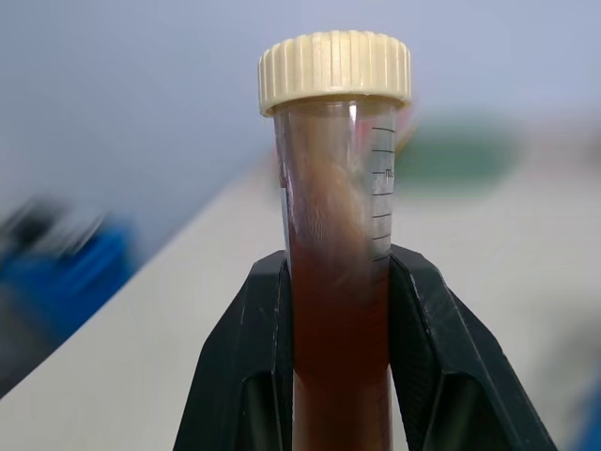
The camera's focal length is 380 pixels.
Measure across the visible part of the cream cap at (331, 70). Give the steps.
True size: about 3.0 cm
Opposite edges: (258, 77), (410, 63)
Size in pixels = sqrt((410 - 258)^2 + (77 - 63)^2) = 153 px
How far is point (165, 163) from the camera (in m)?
0.830
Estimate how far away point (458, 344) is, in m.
0.061
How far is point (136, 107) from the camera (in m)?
0.782
